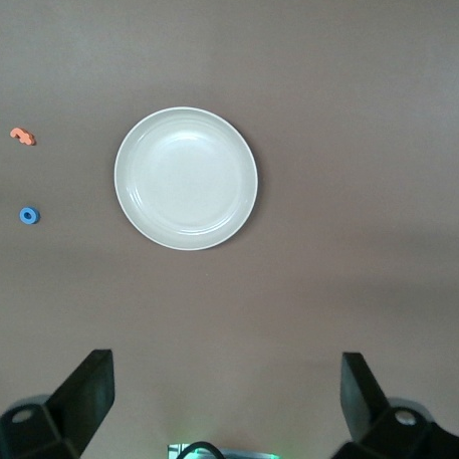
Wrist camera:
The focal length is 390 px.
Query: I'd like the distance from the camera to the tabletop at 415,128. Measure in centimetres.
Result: The distance between the lens and the tabletop at 415,128 is 53.0 cm.
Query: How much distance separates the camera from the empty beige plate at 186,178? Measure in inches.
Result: Relative to the camera, the empty beige plate at 186,178 sits at a depth of 21.7 in.
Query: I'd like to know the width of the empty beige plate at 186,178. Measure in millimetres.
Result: For the empty beige plate at 186,178, the width is 202 mm.
